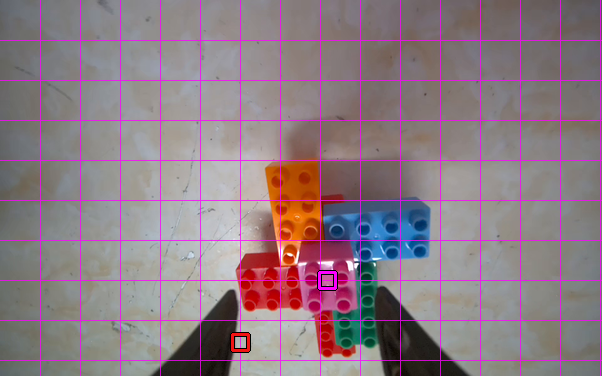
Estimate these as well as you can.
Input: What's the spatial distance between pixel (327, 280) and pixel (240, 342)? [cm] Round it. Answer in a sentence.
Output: Going straight from pixel (327, 280) to pixel (240, 342) covers 16 cm.
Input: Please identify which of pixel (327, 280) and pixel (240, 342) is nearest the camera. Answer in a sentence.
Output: Pixel (327, 280) and pixel (240, 342) differ in depth, and the closer of them is pixel (327, 280).
